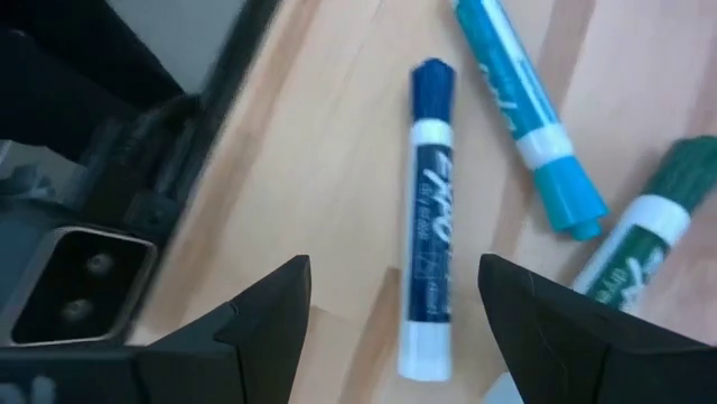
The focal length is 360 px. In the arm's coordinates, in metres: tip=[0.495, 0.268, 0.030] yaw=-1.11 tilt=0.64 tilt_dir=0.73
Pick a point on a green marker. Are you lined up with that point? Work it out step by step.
Green marker: at (649, 219)
Spot straight below the gripper: (400, 271)
Offset right in the picture ≈ 0.081 m
Offset up in the picture ≈ 0.015 m
Picture right, in the arm's axes = (cos(yaw), sin(yaw)) = (cos(-1.11), sin(-1.11)) = (0.445, -0.896)
Picture up, in the arm's axes = (-sin(yaw), cos(yaw)) = (0.896, 0.445)
Move = offset right × picture right + offset up × picture up = 0.081 × (0.445, -0.896) + 0.015 × (0.896, 0.445) = (0.049, -0.066) m
Goal = tip + move = (0.495, 0.268) + (0.049, -0.066) = (0.544, 0.202) m
Distance to move = √(0.049² + (-0.066)²) = 0.082 m
Lined up (within 0.02 m)? 0.082 ≥ 0.02, so no
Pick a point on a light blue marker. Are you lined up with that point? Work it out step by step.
Light blue marker: at (527, 107)
Spot straight below the gripper: (400, 271)
Offset right in the picture ≈ 0.048 m
Offset up in the picture ≈ 0.058 m
Picture right, in the arm's axes = (cos(yaw), sin(yaw)) = (cos(-1.11), sin(-1.11)) = (0.445, -0.896)
Picture up, in the arm's axes = (-sin(yaw), cos(yaw)) = (0.896, 0.445)
Move = offset right × picture right + offset up × picture up = 0.048 × (0.445, -0.896) + 0.058 × (0.896, 0.445) = (0.073, -0.017) m
Goal = tip + move = (0.495, 0.268) + (0.073, -0.017) = (0.568, 0.251) m
Distance to move = √(0.073² + (-0.017)²) = 0.075 m
Lined up (within 0.02 m)? 0.075 ≥ 0.02, so no
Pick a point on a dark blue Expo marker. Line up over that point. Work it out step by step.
Dark blue Expo marker: at (431, 213)
Spot straight below the gripper: (400, 271)
Offset right in the picture ≈ 0.012 m
Offset up in the picture ≈ 0.020 m
Picture right, in the arm's axes = (cos(yaw), sin(yaw)) = (cos(-1.11), sin(-1.11)) = (0.445, -0.896)
Picture up, in the arm's axes = (-sin(yaw), cos(yaw)) = (0.896, 0.445)
Move = offset right × picture right + offset up × picture up = 0.012 × (0.445, -0.896) + 0.020 × (0.896, 0.445) = (0.023, -0.002) m
Goal = tip + move = (0.495, 0.268) + (0.023, -0.002) = (0.518, 0.266) m
Distance to move = √(0.023² + (-0.002)²) = 0.023 m
Lined up already (within 0.02 m)? 0.023 ≥ 0.02, so no
